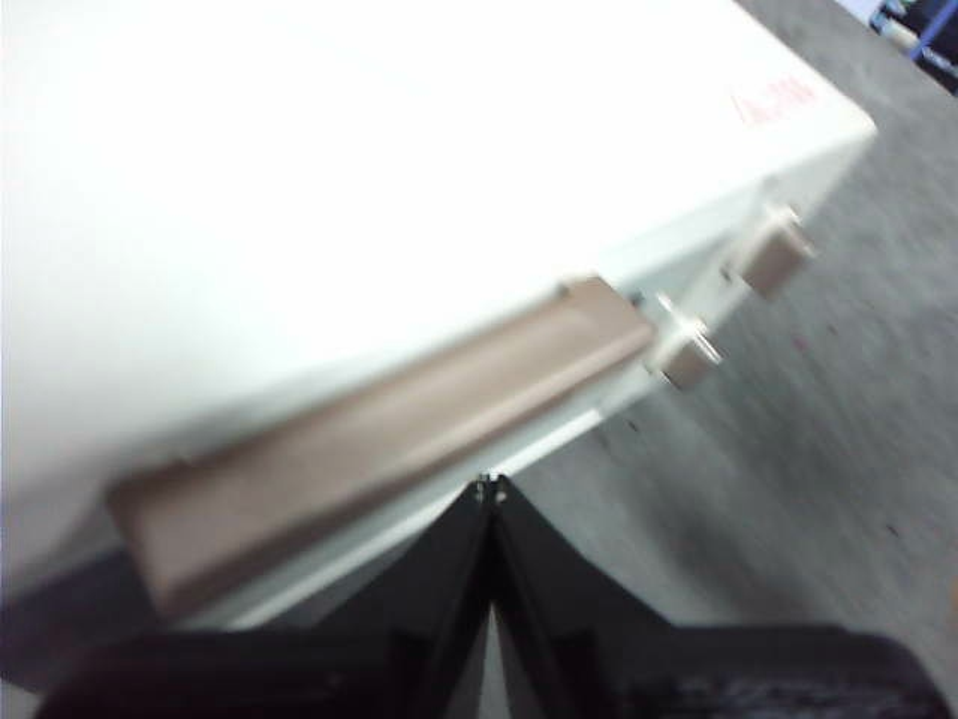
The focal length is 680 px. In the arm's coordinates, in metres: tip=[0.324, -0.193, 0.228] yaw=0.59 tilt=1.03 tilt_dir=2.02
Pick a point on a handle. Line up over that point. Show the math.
Handle: pixel (374, 435)
Spot straight below the gripper: (484, 545)
Error right in the image ≈ -0.023 m
Error up in the image ≈ 0.029 m
Image right, in the arm's axes = (cos(yaw), sin(yaw)) = (cos(0.59), sin(0.59)) = (0.831, 0.556)
Image up, in the arm's axes = (-sin(yaw), cos(yaw)) = (-0.556, 0.831)
Move = error right · image right + error up · image up = -0.023 · (0.831, 0.556) + 0.029 · (-0.556, 0.831) = (-0.035, 0.011) m
Goal = tip + move = (0.324, -0.193) + (-0.035, 0.011) = (0.289, -0.182) m
Length of the move = √((-0.035)² + 0.011²) = 0.037 m
Lined up already (within 0.02 m)? 0.037 ≥ 0.02, so no
